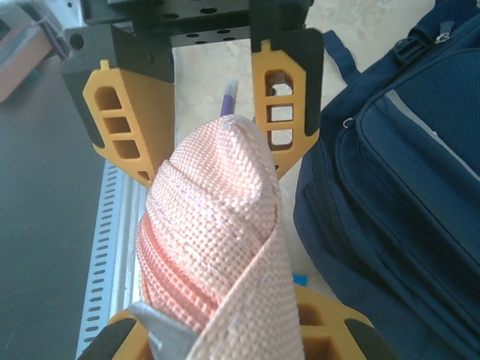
Operator: Pushing the navy-blue fabric backpack at pixel column 387, row 213 from its left side in the image, would it travel toward the edge or the middle of the photo?
(a) the edge
(b) the middle
Robot: (a)
Operator: Is it false that the navy-blue fabric backpack at pixel column 387, row 213 sits right of the photo's centre?
(a) yes
(b) no
Robot: (b)
